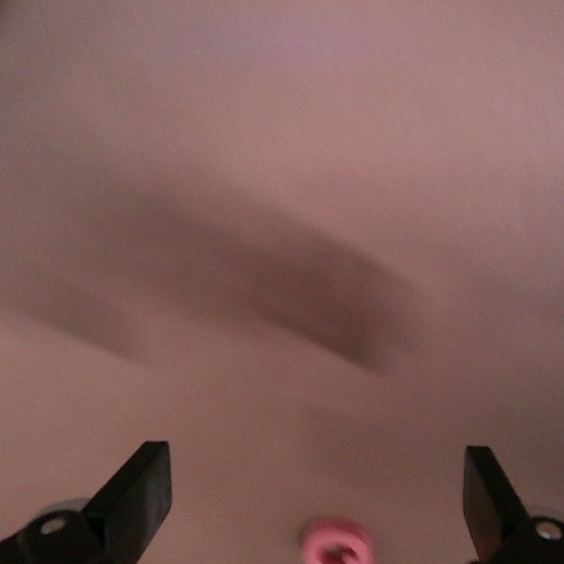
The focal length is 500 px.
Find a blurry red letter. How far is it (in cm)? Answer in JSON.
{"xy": [338, 549], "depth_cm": 24.7}
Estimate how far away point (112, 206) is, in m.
0.179
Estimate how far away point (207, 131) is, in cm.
16.8
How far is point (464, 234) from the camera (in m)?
0.180
